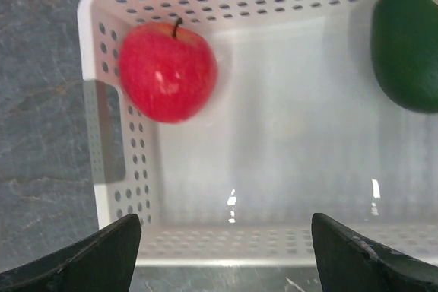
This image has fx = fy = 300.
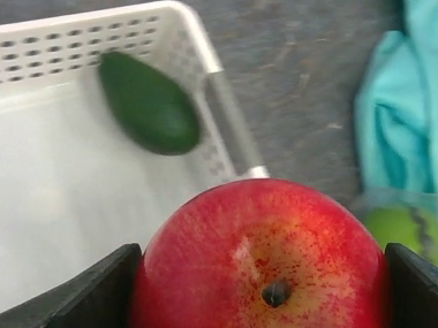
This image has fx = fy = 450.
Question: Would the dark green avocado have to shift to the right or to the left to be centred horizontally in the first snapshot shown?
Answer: Left.

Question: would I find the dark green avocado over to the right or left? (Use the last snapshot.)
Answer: Left.

